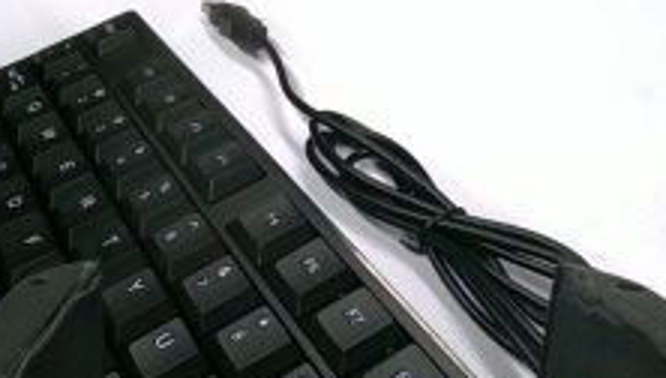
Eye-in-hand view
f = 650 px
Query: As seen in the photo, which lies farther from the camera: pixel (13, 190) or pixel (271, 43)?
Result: It's pixel (271, 43).
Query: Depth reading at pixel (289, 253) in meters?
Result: Roughly 0.17 m from the viewpoint.
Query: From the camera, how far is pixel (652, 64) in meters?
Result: Pixel (652, 64) sits about 0.25 m away.
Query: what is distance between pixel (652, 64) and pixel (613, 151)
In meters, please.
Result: Close to 0.05 m.
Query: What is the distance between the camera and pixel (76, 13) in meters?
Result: 0.30 m.
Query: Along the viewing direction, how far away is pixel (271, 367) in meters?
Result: Close to 0.15 m.
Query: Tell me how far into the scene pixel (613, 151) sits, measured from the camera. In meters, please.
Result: I'd estimate 0.22 m.
